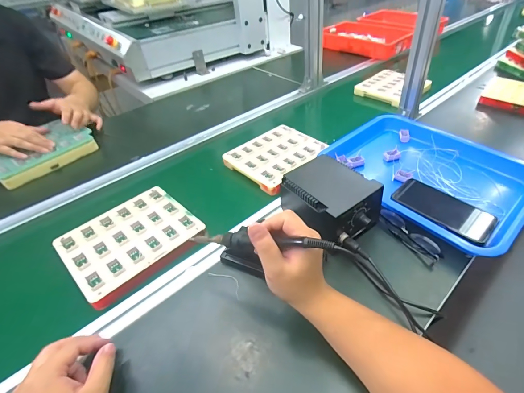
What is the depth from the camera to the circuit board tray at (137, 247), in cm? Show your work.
Edge pixels: (75, 282), (183, 205)
Physical size across the view ≈ 23.9 cm
Apparent size = √((183 - 75)² + (282 - 205)²) = 133 px
Focal length ≈ 300 px
Depth = focal length · physical size / apparent size = 300 · 23.9 / 133 = 53.9 cm
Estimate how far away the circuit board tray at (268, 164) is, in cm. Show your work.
Edge pixels: (222, 157), (327, 145)
Physical size across the view ≈ 25.4 cm
Apparent size = √((327 - 222)² + (157 - 145)²) = 106 px
Depth = focal length · physical size / apparent size = 300 · 25.4 / 106 = 71.9 cm
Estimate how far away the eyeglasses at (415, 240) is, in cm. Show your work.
Edge pixels: (382, 209), (437, 260)
Physical size across the view ≈ 13.4 cm
Apparent size = √((437 - 382)² + (260 - 209)²) = 75 px
Depth = focal length · physical size / apparent size = 300 · 13.4 / 75 = 53.6 cm
